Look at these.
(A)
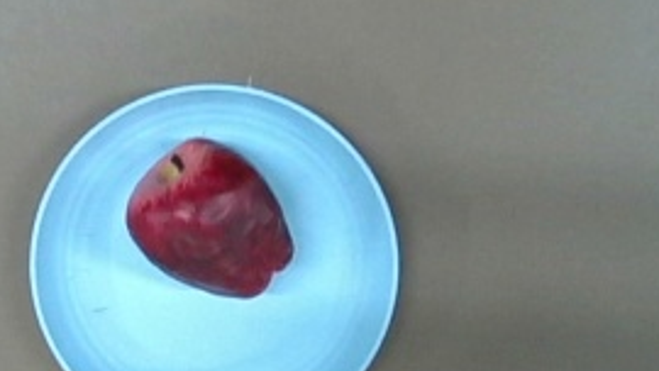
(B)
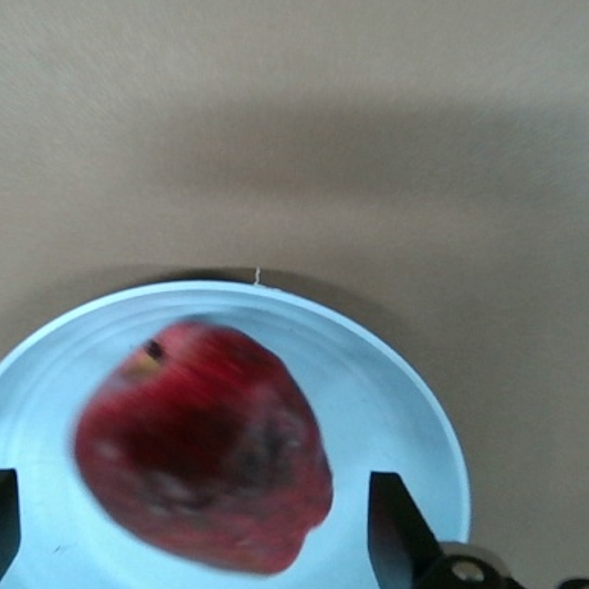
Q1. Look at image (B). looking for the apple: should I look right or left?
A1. left

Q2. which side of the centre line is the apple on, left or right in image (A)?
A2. left

